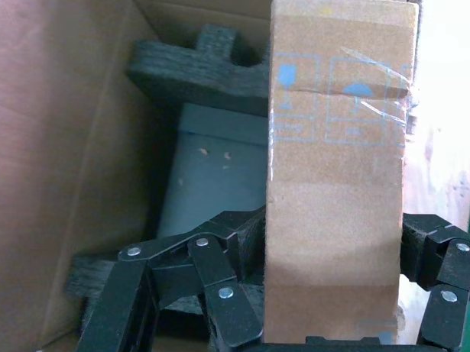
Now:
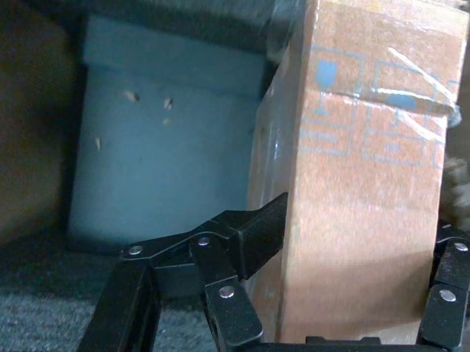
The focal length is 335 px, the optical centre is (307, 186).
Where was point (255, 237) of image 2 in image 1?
on the gripper
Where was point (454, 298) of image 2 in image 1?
on the gripper
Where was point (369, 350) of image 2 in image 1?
on the gripper
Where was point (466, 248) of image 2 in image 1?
on the gripper
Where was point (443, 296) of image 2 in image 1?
on the gripper
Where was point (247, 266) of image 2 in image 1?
on the gripper
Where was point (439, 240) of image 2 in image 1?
on the gripper
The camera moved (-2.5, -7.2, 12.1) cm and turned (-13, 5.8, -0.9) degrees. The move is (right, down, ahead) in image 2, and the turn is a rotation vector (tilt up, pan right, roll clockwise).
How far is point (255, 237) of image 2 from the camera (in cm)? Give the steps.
In image 1: it moves with the camera, so can't triangulate
Depth ≈ 12.1 cm
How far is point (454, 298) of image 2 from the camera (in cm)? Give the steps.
In image 1: it moves with the camera, so can't triangulate
Depth ≈ 8.5 cm
